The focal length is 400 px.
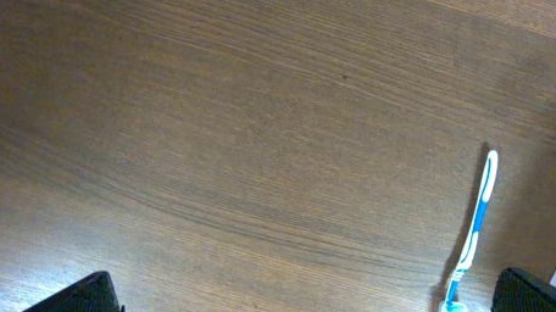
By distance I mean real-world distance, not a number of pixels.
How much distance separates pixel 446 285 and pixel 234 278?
211mm

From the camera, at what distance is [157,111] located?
1.276ft

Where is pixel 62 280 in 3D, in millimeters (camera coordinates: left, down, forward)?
(211, 123, 408)

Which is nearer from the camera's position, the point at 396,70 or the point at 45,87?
the point at 396,70

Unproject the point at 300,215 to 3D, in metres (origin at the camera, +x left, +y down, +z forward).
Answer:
(-0.023, 0.057, 0.386)

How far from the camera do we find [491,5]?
359 mm

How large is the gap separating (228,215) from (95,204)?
0.130 meters

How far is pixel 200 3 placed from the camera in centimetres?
37.9

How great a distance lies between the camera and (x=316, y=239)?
1.269 feet

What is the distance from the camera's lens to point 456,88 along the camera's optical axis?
0.367 meters

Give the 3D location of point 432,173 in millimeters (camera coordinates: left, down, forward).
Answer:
(-150, 17, 374)

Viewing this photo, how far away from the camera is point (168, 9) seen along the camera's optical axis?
382 millimetres

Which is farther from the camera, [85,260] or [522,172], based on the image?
[85,260]

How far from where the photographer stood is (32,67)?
0.394 m

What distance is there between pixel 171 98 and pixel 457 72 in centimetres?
27.6

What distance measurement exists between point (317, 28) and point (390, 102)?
99mm

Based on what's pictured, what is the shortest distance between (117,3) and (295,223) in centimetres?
27.0

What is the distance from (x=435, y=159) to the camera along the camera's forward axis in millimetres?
373

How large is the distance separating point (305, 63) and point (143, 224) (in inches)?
8.72

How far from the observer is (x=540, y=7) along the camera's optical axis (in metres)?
0.355

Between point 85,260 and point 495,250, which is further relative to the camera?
point 85,260
